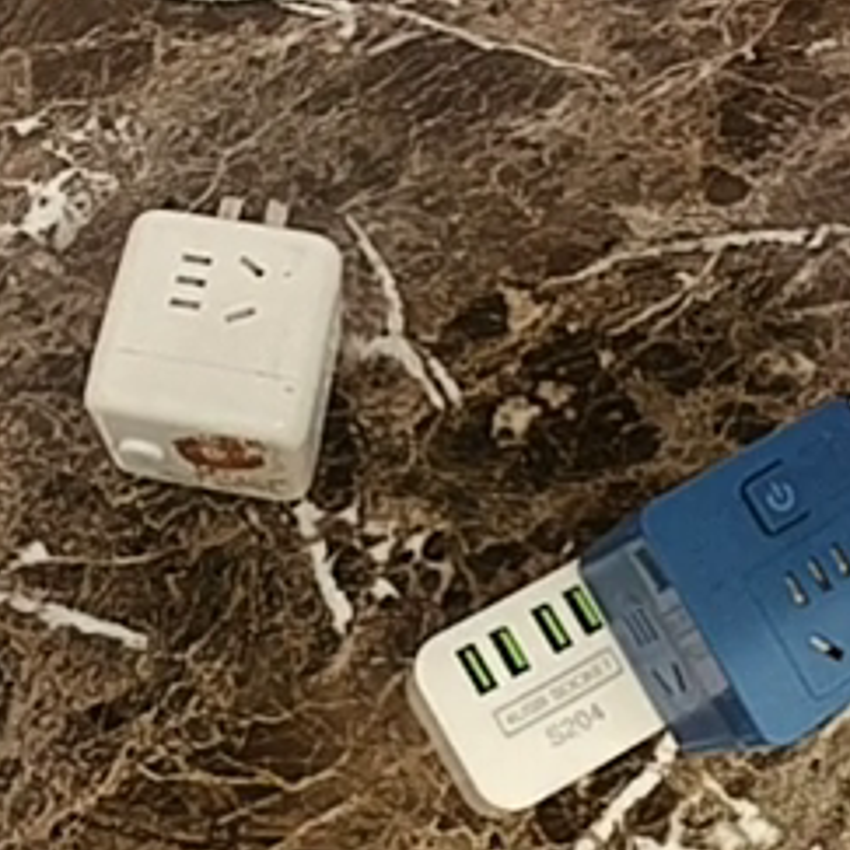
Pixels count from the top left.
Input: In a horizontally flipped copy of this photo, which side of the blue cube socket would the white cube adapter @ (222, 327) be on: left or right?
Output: right
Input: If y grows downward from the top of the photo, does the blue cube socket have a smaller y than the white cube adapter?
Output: no
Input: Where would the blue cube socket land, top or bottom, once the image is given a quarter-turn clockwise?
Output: bottom
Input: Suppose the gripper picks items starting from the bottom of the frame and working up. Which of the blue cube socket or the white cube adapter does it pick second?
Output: the white cube adapter
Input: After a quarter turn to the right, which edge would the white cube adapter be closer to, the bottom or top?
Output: top
